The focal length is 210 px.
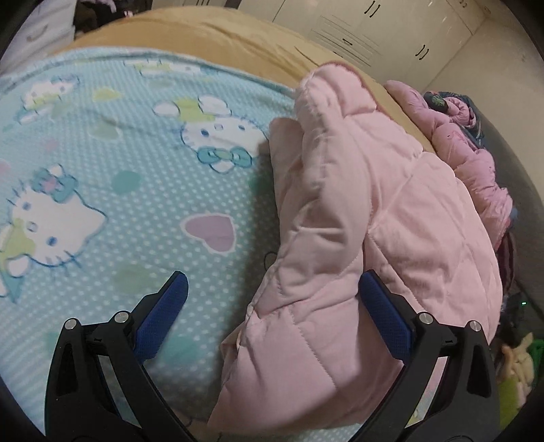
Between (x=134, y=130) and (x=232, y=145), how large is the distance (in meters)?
0.092

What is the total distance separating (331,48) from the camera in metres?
1.632

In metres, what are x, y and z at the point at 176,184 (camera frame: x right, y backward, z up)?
(-0.068, -0.139, 0.023)

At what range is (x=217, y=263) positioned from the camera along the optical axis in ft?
0.414

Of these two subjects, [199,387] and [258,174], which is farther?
[258,174]

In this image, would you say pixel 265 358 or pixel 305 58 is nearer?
pixel 265 358

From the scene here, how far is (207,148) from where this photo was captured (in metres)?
0.167

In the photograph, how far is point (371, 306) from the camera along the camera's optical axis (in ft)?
0.307

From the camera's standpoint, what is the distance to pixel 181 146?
6.11 inches

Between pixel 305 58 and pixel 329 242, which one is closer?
pixel 329 242

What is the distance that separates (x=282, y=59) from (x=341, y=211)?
465 millimetres

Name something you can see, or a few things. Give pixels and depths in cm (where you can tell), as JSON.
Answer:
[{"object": "pink jacket", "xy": [367, 211], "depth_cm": 10.3}, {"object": "tan sheet", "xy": [190, 30]}, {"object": "blanket", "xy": [101, 163], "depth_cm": 11.5}]

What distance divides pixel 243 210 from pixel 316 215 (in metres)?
0.073

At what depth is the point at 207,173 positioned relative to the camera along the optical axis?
15.5 centimetres

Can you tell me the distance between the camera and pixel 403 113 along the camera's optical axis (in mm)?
992

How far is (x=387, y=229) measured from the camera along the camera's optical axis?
4.46 inches

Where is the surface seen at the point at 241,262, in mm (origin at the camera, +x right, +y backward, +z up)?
(-20, -134, -30)

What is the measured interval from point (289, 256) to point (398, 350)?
2.59 inches
